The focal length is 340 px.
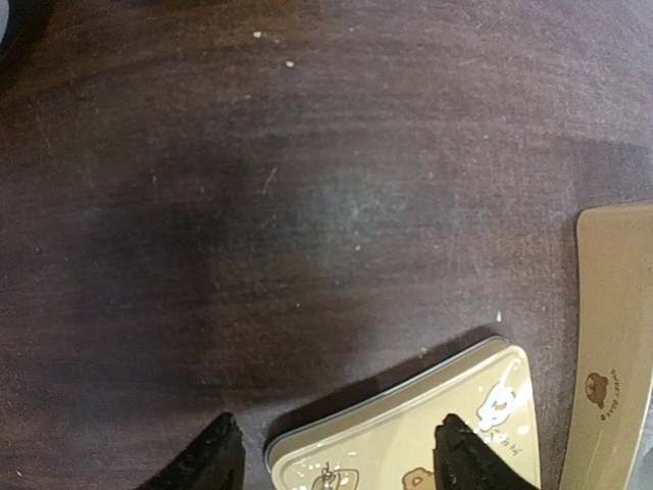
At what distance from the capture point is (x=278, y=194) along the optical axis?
116 millimetres

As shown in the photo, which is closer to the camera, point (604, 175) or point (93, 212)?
point (93, 212)

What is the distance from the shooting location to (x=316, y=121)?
11.7cm

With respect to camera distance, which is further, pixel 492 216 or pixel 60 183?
pixel 492 216

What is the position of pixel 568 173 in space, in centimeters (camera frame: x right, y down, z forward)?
(11.8, -4.1, 14.3)

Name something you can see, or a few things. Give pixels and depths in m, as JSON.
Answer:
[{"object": "lid", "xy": [408, 449], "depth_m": 0.118}]

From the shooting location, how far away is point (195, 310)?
4.40 inches

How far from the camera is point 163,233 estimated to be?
0.355 feet

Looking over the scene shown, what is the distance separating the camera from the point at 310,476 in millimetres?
110

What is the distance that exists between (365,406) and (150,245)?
0.10m

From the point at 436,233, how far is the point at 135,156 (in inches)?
4.54

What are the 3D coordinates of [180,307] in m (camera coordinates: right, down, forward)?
(-0.054, 0.018, 0.111)

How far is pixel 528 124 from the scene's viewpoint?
0.14 meters

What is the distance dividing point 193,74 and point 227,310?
87mm

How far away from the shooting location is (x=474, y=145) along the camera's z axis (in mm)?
131

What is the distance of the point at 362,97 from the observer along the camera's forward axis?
12.0 centimetres

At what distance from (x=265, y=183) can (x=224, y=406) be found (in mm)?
83
